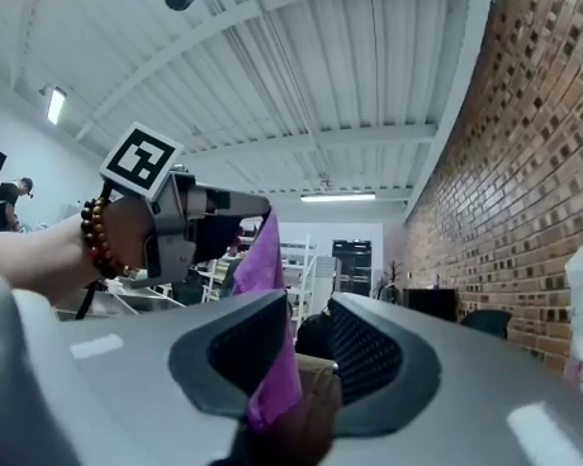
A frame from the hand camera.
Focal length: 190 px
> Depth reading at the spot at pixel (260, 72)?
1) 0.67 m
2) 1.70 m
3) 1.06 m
2)
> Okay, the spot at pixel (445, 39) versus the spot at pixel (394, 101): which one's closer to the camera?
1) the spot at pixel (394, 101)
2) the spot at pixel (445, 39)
2)
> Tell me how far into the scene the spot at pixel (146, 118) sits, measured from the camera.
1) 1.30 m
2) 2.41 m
2)
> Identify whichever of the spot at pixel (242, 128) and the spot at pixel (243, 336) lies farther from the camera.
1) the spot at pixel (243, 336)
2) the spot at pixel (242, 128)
2)
